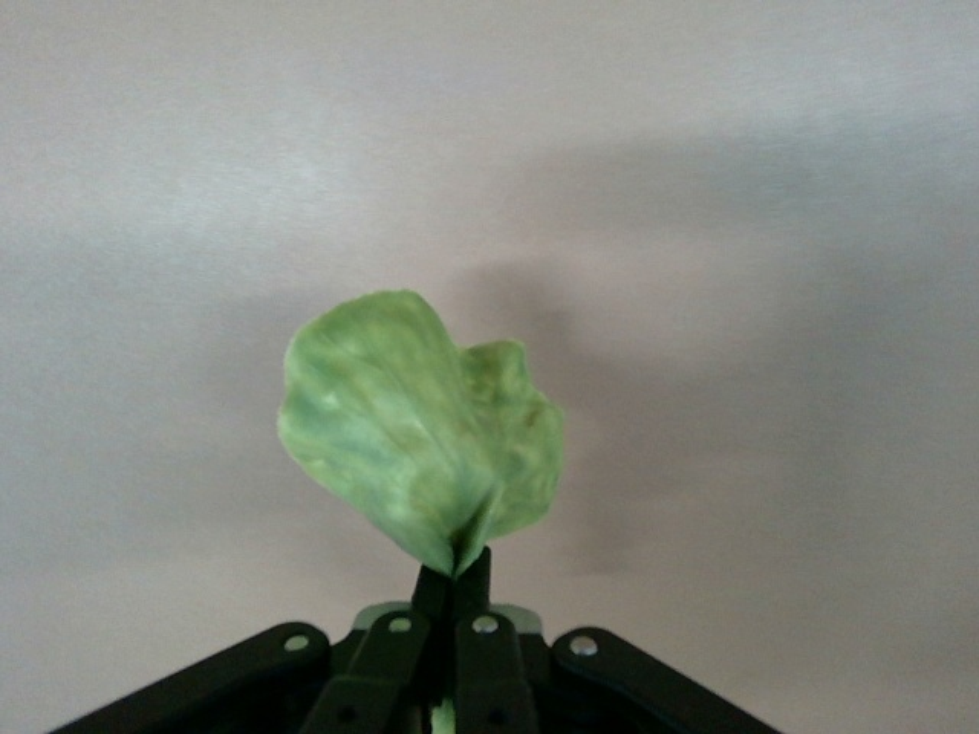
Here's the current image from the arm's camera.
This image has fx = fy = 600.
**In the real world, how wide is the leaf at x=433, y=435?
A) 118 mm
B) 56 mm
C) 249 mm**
B)

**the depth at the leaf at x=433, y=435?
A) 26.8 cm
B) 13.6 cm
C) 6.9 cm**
B)

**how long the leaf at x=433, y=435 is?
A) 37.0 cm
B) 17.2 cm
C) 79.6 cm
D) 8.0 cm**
D)

